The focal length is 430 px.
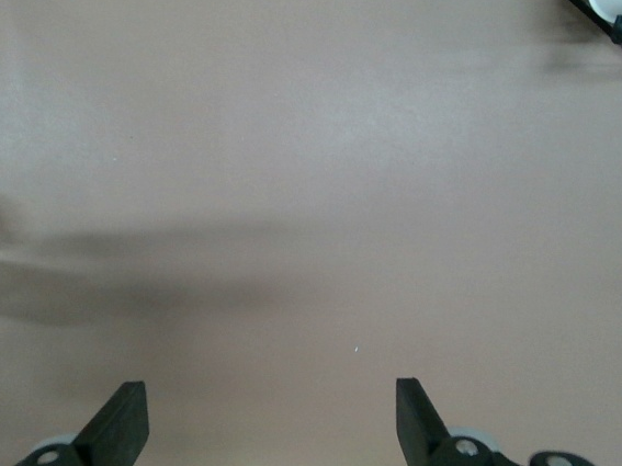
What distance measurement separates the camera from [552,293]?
23.82 inches

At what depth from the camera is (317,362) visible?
2.063ft

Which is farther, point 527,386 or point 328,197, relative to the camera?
point 527,386

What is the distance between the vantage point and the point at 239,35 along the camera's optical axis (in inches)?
21.62

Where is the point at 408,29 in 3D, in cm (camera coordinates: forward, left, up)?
(54.5, -12.5, 26.3)

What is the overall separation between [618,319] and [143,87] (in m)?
0.738

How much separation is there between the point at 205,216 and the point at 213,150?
92 millimetres

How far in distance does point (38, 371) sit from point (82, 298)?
14.3cm

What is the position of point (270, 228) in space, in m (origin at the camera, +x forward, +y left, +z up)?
(0.594, 0.057, 0.006)

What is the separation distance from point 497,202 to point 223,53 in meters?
0.419

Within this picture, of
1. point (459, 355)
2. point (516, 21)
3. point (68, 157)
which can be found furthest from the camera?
point (459, 355)

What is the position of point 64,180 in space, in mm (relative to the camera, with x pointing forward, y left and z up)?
(586, 348, 74)

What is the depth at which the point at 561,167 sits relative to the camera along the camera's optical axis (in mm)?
574

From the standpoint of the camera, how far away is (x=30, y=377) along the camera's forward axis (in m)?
0.640

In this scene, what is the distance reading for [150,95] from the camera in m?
0.564

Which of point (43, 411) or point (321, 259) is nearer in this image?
point (321, 259)

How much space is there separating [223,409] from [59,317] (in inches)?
11.10

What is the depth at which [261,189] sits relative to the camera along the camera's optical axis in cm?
58.5

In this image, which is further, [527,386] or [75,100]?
[527,386]

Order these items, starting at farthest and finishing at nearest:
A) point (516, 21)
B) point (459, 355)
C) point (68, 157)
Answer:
1. point (459, 355)
2. point (68, 157)
3. point (516, 21)

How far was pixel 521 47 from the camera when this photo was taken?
54.7cm

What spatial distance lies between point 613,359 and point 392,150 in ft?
1.459

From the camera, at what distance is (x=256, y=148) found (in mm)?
575
